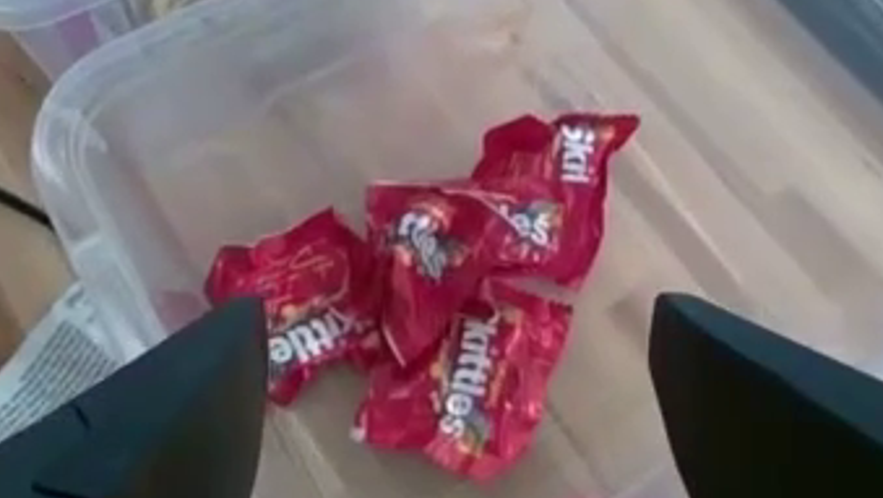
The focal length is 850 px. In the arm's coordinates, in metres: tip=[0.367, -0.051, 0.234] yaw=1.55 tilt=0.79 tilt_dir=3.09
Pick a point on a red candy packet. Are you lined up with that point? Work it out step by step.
Red candy packet: pixel (308, 269)
Going straight down, the gripper lands at: (402, 492)
Offset right in the image ≈ -0.039 m
Offset up in the image ≈ 0.081 m
Image right, in the arm's axes = (cos(yaw), sin(yaw)) = (cos(1.55), sin(1.55)) = (0.021, 1.000)
Image up, in the arm's axes = (-sin(yaw), cos(yaw)) = (-1.000, 0.021)
Move = offset right × image right + offset up × image up = -0.039 × (0.021, 1.000) + 0.081 × (-1.000, 0.021) = (-0.082, -0.037) m
Goal = tip + move = (0.367, -0.051) + (-0.082, -0.037) = (0.285, -0.088) m
Distance to move = √((-0.082)² + (-0.037)²) = 0.090 m
Lined up (within 0.02 m)? 0.090 ≥ 0.02, so no
